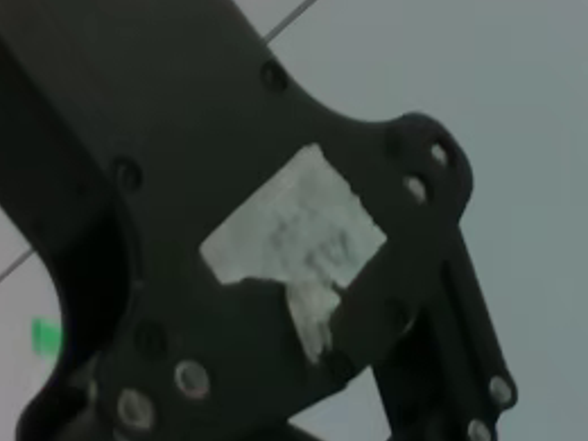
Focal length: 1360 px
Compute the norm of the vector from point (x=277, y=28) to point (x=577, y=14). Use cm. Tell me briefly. Point (x=577, y=14) lies at a distance from point (x=277, y=28) of about 13.8 cm.
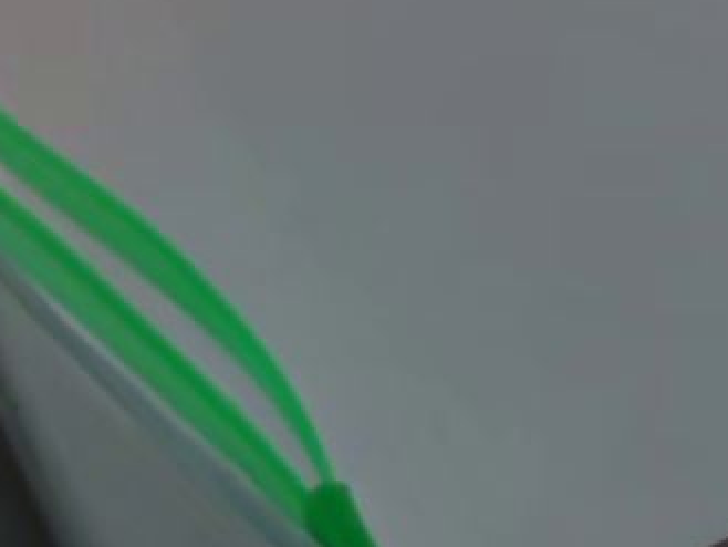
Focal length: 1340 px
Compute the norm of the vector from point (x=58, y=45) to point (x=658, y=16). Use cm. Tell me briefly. Point (x=658, y=16) lies at a distance from point (x=58, y=45) of about 21.0 cm.
